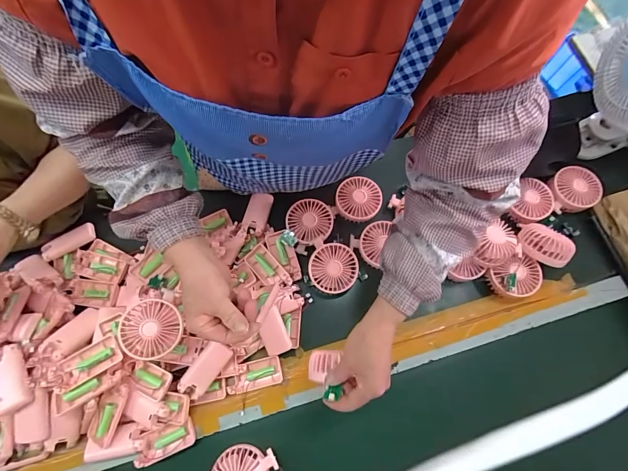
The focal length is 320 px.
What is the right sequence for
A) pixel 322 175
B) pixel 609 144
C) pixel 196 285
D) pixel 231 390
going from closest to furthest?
pixel 196 285, pixel 322 175, pixel 231 390, pixel 609 144

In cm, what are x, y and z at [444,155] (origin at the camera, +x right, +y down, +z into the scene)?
(12.7, -7.8, 31.5)

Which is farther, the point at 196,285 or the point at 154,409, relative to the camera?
the point at 154,409

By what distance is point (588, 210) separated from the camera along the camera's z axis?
650mm

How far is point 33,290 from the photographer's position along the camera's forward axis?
0.562 metres

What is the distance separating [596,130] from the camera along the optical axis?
66.2cm

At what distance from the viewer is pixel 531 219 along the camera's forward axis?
2.072 feet

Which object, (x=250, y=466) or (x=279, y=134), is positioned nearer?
(x=279, y=134)

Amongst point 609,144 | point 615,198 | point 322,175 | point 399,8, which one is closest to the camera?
point 399,8

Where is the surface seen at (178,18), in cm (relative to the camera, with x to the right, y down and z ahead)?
(-8.6, -13.7, 20.4)

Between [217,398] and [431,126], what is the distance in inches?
20.67

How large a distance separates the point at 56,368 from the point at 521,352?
0.874m

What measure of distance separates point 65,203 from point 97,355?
0.247 m

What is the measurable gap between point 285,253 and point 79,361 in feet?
1.172

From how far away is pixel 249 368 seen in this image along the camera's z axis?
0.559 m

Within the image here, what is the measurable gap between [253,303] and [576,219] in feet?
2.197

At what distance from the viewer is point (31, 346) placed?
50.5 centimetres

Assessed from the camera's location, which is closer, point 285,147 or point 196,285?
point 285,147

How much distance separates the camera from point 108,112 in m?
0.315

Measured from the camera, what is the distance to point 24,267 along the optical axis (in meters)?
0.589

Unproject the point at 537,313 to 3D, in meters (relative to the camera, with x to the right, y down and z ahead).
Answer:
(0.410, 0.142, 0.590)

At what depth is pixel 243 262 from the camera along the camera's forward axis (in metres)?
0.587

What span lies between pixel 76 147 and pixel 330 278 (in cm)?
40.3
